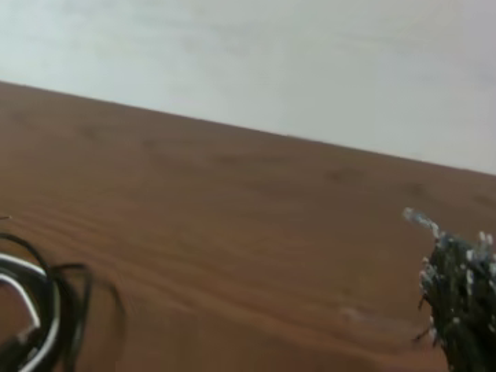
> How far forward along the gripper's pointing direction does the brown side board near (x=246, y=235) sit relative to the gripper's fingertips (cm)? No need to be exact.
Still 27 cm.
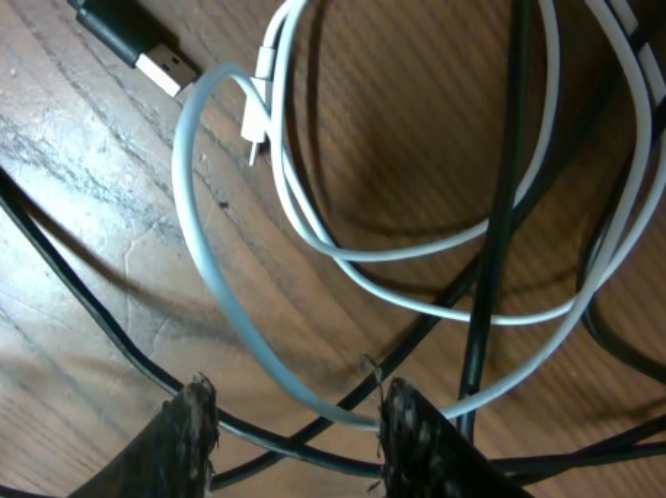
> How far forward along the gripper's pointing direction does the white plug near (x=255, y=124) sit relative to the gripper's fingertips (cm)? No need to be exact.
Still 7 cm.
